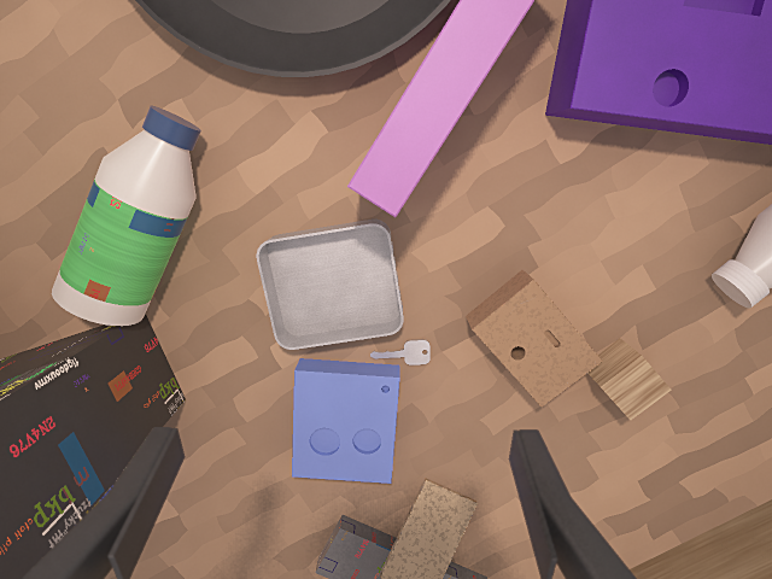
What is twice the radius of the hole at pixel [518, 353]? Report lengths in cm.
1

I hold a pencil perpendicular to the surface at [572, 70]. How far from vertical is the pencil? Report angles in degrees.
89

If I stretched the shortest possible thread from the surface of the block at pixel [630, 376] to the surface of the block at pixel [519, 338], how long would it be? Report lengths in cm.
1

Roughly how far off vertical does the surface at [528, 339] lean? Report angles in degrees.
90

